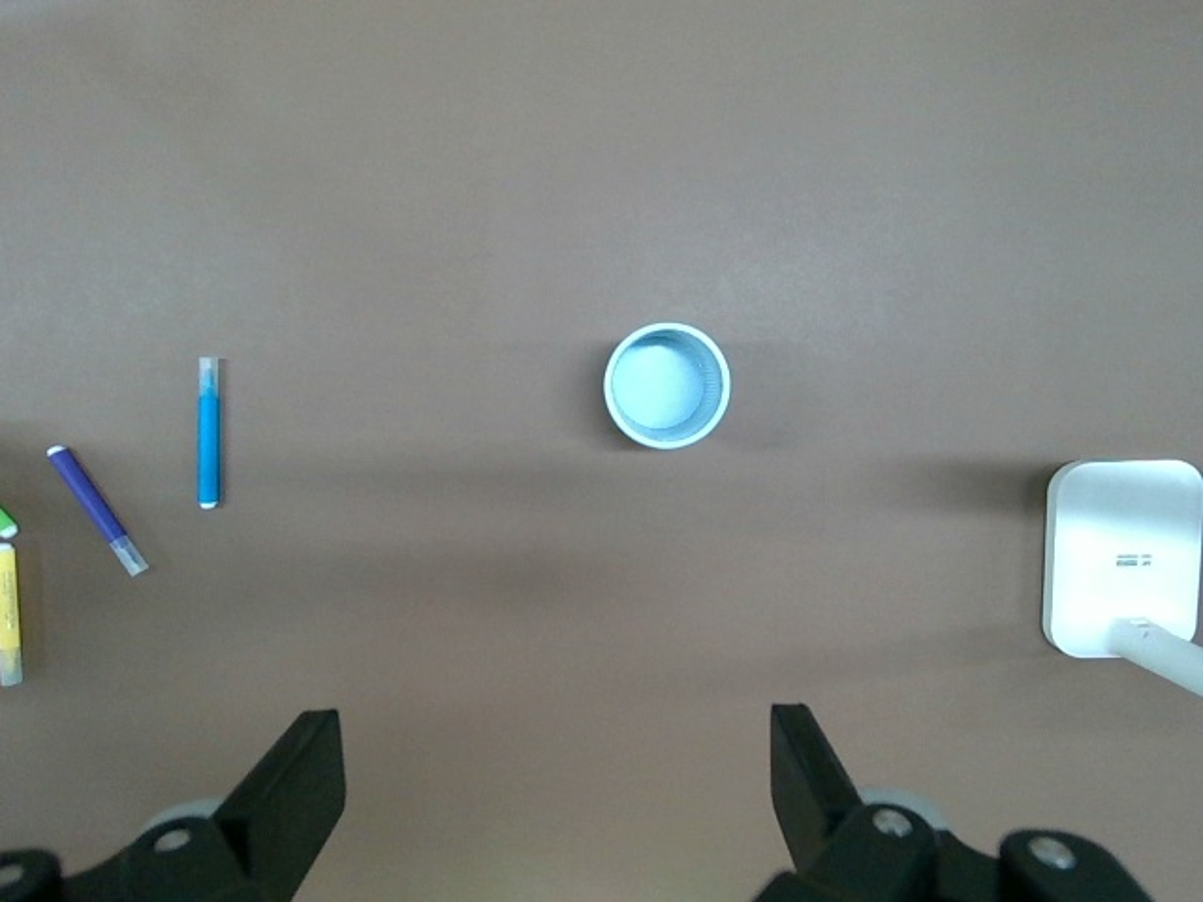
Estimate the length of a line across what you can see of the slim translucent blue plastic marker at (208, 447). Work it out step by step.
Actual span ≈ 13.1 cm
Opposite edges: (208, 357), (208, 508)
Span in the image = 508 - 357 = 151 px
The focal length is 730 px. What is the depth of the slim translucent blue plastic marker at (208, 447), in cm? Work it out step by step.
Distance from the camera = focal length * actual span / span in the image = 730 * 13.1 / 151 = 63.3 cm
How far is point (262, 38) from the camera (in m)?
0.593
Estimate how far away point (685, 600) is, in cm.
63.6
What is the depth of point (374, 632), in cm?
65.1
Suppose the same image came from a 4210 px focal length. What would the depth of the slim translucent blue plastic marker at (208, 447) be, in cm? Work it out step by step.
Distance from the camera = focal length * actual span / span in the image = 4210 * 13.1 / 151 = 365.2 cm
